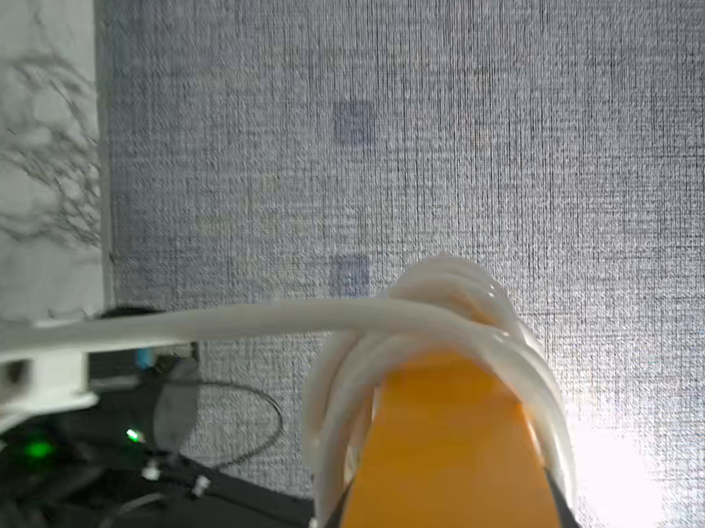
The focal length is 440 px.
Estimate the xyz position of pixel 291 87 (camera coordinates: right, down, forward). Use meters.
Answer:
(-0.089, -0.264, 0.722)

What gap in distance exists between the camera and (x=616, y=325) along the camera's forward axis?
66.3cm

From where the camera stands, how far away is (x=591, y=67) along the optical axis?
0.64 meters

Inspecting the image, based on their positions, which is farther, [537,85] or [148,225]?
[148,225]

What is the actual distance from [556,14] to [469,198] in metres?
0.31

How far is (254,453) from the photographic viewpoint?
791 millimetres

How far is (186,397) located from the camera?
12.73 inches

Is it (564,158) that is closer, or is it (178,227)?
(564,158)

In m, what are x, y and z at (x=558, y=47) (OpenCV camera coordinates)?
(0.329, -0.326, 0.642)

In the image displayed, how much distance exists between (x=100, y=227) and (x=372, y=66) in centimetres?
45.6

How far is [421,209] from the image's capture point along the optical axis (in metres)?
0.70

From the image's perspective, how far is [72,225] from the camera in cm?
67.6

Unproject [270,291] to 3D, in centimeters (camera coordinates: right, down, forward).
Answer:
(-12.1, 4.0, 75.6)

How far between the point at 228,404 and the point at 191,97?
0.46 m

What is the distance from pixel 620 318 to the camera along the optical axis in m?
0.66

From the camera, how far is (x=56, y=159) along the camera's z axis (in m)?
0.65

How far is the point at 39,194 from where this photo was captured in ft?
2.05

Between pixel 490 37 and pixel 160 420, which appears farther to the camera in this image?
pixel 490 37

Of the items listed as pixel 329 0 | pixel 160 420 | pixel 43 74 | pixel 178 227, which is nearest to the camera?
pixel 160 420

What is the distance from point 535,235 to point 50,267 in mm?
667

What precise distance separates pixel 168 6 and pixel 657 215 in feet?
2.75

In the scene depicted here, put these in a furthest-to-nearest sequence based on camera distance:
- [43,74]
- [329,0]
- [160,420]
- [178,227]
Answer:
1. [178,227]
2. [329,0]
3. [43,74]
4. [160,420]

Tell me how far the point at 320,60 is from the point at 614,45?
0.47 metres
